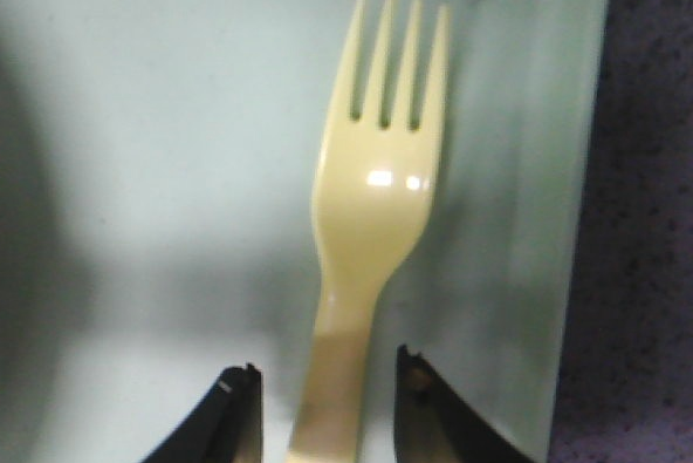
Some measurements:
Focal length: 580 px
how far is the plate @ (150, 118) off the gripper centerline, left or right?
Left by 4 cm.
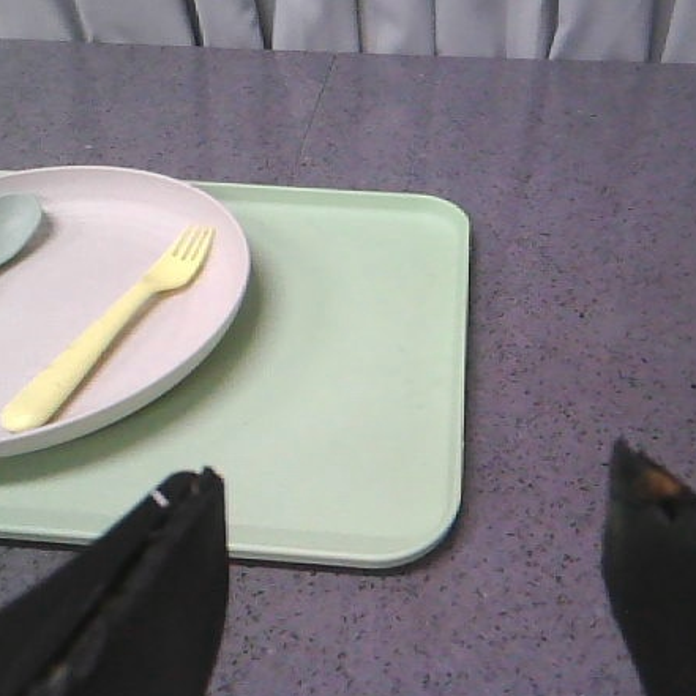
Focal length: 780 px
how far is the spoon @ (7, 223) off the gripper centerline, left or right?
Left by 23 cm.
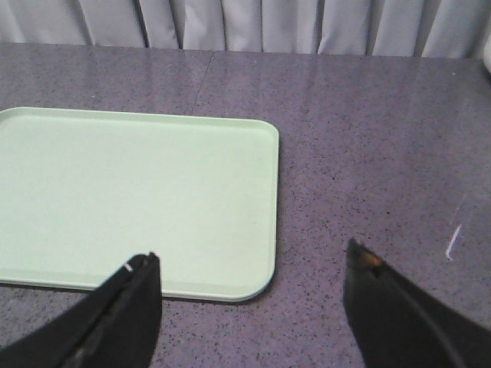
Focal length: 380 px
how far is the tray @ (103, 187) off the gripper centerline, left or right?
Left by 15 cm.
